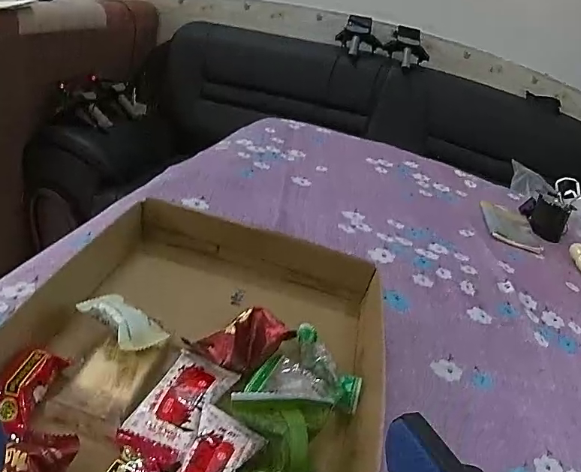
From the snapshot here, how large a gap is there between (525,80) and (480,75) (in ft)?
0.638

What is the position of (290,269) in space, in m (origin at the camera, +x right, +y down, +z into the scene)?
(0.000, 0.027, 0.369)

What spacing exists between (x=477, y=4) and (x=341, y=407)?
174.8 centimetres

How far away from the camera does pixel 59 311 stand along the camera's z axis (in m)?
0.264

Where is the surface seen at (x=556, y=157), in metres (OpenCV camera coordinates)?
(0.974, -0.298, 1.454)

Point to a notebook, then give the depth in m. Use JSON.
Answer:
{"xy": [511, 228], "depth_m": 0.599}

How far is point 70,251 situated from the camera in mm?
342

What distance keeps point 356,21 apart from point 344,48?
0.419ft

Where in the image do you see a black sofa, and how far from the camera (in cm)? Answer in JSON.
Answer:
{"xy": [353, 93], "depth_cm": 153.2}

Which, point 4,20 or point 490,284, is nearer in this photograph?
point 490,284

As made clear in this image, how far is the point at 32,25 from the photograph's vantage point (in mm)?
1081

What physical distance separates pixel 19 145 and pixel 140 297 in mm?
1169

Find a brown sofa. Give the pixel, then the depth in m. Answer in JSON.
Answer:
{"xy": [23, 123], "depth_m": 1.181}

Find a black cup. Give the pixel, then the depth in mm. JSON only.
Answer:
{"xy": [549, 217], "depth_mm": 607}

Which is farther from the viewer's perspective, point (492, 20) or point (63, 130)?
point (492, 20)

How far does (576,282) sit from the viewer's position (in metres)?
0.516

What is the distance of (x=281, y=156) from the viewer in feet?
2.113

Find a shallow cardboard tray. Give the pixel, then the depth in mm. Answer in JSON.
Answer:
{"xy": [361, 363], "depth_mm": 294}

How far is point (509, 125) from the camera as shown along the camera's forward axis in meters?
1.476

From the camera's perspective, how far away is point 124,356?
0.245 m

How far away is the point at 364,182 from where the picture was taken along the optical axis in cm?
63.5

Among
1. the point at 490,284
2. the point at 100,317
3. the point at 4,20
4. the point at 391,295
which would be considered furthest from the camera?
the point at 4,20

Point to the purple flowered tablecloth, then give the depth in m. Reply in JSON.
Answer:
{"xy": [504, 363], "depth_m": 0.345}
